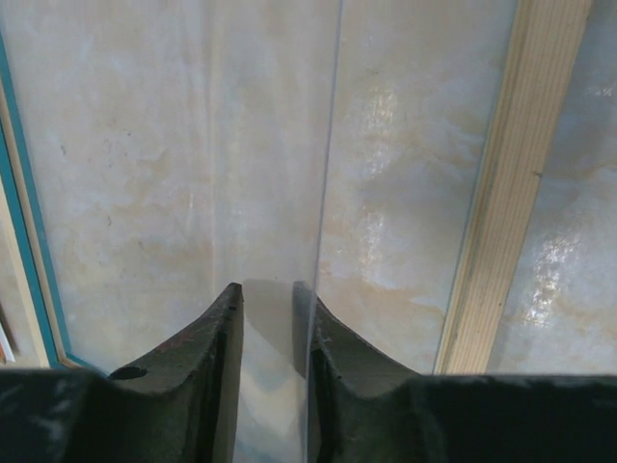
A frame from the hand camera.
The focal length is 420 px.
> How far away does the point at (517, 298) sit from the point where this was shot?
17.5 centimetres
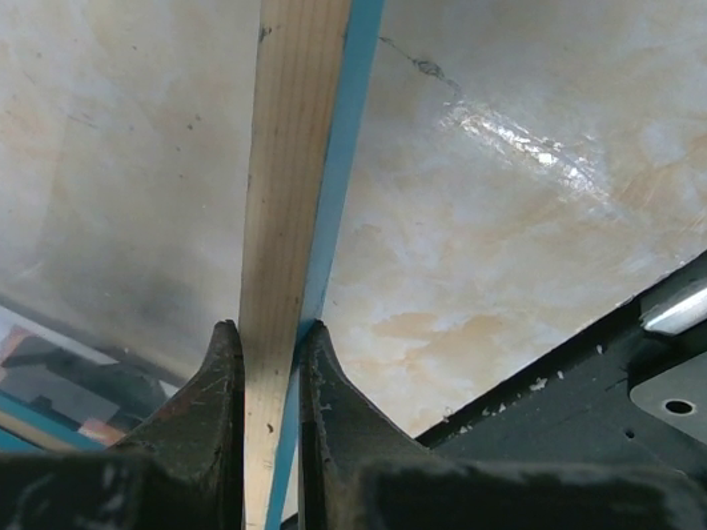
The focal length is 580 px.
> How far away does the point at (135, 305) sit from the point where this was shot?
28.4 centimetres
